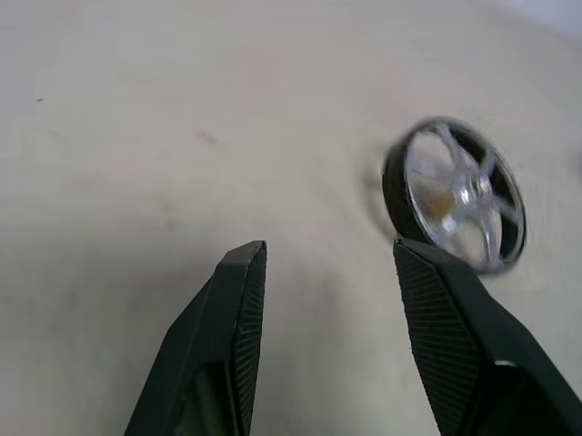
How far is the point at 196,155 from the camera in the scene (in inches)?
5.76

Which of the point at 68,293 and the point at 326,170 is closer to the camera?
the point at 68,293

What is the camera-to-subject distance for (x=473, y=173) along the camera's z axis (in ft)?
0.524

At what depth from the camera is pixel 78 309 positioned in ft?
0.317

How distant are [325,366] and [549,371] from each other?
0.052 meters

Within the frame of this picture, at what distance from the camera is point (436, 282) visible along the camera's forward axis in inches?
2.87

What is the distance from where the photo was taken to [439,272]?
73 millimetres

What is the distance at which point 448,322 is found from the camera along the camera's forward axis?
0.067 metres

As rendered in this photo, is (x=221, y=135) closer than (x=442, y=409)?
No

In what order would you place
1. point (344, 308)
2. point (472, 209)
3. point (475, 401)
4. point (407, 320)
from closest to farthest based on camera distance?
point (475, 401) → point (407, 320) → point (344, 308) → point (472, 209)

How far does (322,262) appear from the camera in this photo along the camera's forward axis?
133mm

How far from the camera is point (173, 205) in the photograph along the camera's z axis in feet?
0.425

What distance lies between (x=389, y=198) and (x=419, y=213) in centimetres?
1.5

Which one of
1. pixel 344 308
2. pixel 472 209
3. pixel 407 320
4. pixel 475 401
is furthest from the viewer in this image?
pixel 472 209

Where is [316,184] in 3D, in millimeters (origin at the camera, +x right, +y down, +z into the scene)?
(12, -16, 160)

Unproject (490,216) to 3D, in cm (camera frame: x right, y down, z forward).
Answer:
(8.9, -0.2, 15.7)

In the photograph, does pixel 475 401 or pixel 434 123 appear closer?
pixel 475 401

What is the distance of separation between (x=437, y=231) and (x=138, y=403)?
12.7 centimetres

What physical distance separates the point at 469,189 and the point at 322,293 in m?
0.086

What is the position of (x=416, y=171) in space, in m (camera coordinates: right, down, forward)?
(0.056, -0.022, 0.157)

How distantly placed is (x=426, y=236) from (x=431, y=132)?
53 mm

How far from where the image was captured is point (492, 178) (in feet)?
0.569
